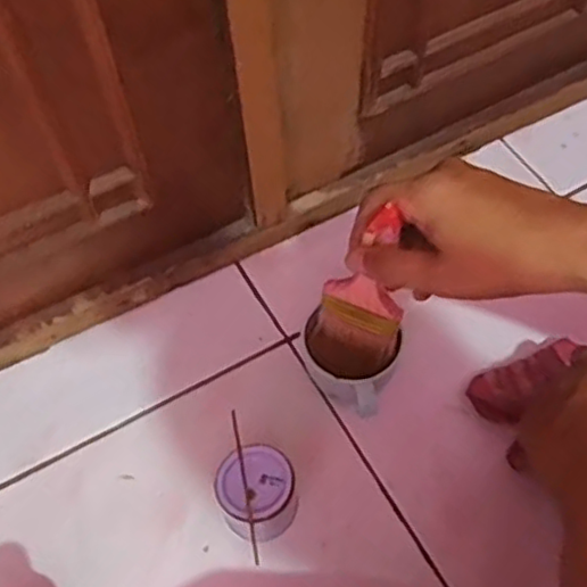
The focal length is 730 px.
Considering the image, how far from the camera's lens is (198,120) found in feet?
1.80

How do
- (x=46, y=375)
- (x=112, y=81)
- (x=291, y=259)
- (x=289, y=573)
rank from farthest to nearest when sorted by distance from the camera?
(x=291, y=259)
(x=46, y=375)
(x=289, y=573)
(x=112, y=81)

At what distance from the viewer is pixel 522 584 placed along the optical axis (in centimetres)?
52.6

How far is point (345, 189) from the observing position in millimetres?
677

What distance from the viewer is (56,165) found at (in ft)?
1.65

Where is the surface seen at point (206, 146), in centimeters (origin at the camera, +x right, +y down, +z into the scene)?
(-6.8, -11.4, 57.6)

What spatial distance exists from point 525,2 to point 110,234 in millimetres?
400

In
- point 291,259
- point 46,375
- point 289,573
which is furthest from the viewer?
point 291,259

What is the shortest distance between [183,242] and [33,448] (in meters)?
0.21

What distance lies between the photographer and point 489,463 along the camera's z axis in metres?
0.57

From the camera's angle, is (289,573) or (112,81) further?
(289,573)

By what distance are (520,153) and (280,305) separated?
29.0cm

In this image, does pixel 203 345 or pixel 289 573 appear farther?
pixel 203 345

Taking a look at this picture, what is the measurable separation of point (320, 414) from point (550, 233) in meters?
0.27

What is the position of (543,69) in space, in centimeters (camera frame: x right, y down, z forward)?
(24.0, -21.5, 71.0)

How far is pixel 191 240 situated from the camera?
2.079 ft

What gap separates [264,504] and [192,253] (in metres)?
0.23

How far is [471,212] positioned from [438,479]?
0.26m

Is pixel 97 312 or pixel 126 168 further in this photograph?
pixel 97 312

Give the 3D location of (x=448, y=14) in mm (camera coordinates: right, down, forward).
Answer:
(124, -223, 592)

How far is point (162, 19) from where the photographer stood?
1.532 ft

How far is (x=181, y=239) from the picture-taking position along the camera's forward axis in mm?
626

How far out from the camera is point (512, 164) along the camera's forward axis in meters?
0.71
